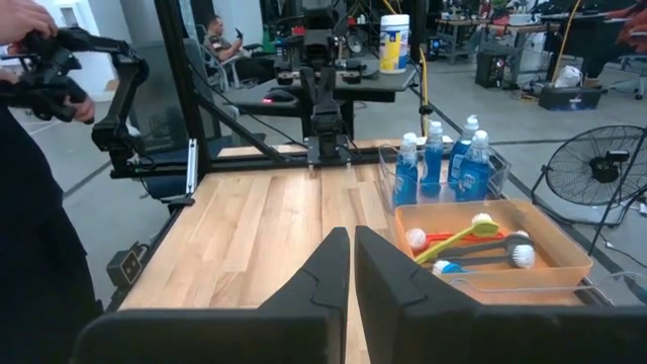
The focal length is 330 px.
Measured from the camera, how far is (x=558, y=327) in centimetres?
3.5

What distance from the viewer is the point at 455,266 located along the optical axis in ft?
1.71

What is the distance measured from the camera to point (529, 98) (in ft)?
13.93

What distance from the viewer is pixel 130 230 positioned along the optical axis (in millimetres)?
2130

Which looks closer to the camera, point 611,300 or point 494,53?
point 611,300

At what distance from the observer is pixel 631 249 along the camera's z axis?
176.7cm

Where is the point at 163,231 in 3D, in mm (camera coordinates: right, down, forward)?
(-342, 100, 712)

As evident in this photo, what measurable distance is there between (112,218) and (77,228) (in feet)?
0.70

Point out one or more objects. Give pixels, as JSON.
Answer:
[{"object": "person", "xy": [35, 202]}]

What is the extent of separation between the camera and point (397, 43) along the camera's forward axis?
1.26 metres

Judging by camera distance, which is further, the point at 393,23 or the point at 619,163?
the point at 619,163

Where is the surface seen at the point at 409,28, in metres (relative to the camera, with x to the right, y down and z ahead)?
(0.373, -0.654, 1.370)

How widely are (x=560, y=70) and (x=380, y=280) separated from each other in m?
5.53

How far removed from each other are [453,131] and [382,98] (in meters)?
2.52

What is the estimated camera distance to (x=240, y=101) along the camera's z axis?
1.41 m

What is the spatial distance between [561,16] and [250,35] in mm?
4144

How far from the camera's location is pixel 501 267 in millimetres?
553
